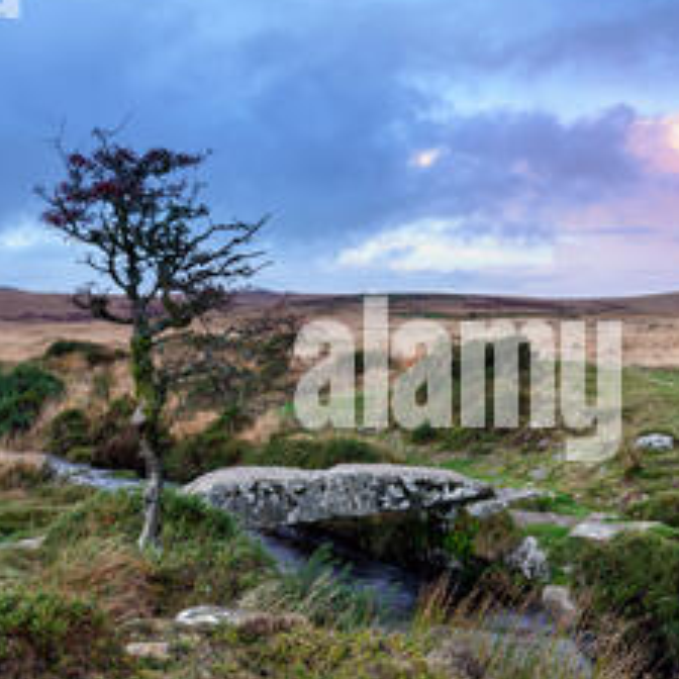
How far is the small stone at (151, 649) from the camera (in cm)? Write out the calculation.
Edge pixels: (124, 650), (171, 651)
Physical span ≈ 39.2 cm
Span in the image = sqrt((171 - 124)^2 + (651 - 650)^2) = 47 px
Focal length ≈ 800 px
Depth = focal length * physical span / span in the image = 800 * 39.2 / 47 = 667.2 cm
